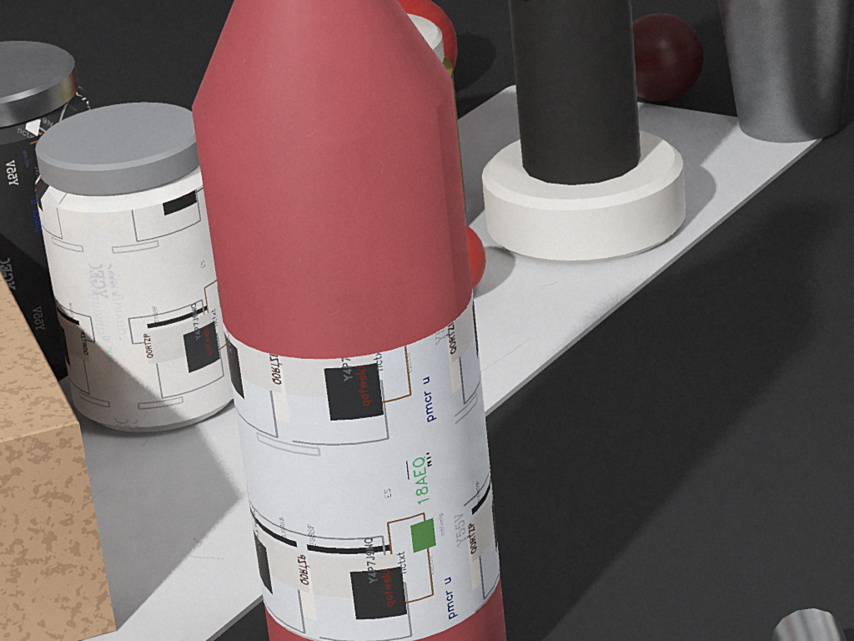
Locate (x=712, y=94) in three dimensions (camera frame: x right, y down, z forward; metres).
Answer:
(0.163, -0.129, 1.434)

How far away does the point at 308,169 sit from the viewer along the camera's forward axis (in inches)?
31.87

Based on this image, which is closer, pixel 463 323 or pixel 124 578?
pixel 463 323

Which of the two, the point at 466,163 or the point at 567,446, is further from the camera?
the point at 466,163

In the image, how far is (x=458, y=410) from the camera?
86.9 centimetres

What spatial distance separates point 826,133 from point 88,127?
44.0 centimetres

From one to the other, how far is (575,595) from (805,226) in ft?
1.142

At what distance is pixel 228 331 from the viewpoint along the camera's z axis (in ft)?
2.839

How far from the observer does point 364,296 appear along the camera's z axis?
2.725 feet

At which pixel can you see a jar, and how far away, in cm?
[133, 266], 108.6 cm

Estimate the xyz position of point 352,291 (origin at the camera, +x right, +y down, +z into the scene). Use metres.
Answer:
(-0.025, -0.009, 0.829)

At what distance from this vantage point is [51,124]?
1145 mm

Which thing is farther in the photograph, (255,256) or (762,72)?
(762,72)

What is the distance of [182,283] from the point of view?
109.7 cm

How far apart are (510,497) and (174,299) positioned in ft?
0.570

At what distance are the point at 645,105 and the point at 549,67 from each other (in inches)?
8.37

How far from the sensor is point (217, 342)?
3.678 ft

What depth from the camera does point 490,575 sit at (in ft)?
2.987
